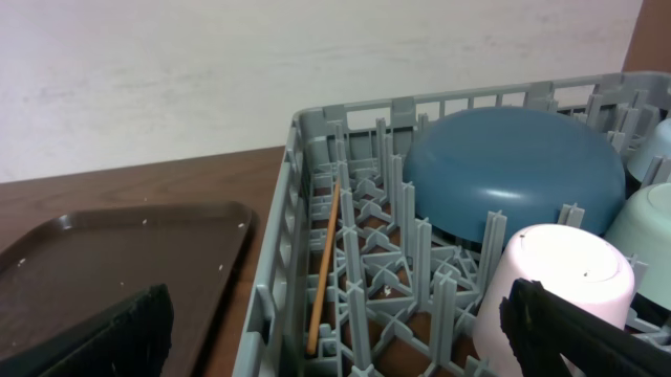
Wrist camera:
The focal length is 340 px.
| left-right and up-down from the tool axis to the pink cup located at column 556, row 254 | 11.8cm right, 3.5cm down. |
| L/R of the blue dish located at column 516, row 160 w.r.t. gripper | Right. |
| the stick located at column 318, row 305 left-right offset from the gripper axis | 1.2cm left. |
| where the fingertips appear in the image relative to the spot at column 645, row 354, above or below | Above. |
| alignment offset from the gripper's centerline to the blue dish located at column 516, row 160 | 14.9cm right, 2.4cm down. |
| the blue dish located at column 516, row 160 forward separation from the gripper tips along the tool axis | 19.1cm. |
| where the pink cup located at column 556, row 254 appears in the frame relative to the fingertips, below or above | Above. |
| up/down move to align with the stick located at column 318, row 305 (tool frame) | 12.9cm down. |
